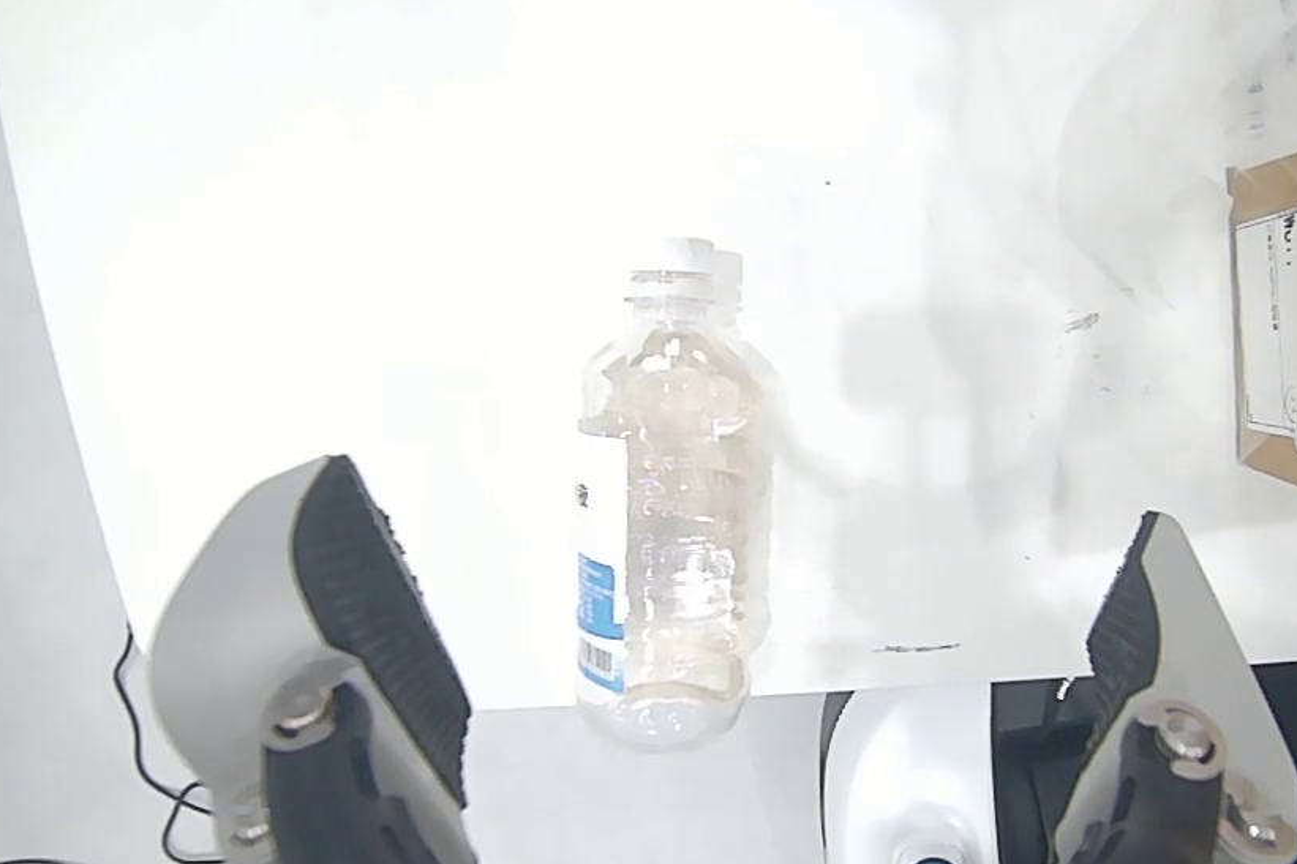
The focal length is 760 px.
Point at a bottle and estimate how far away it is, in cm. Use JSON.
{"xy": [670, 449], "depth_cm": 26.9}
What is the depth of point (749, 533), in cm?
29.9
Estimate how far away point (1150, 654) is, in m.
0.104
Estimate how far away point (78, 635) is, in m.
1.062
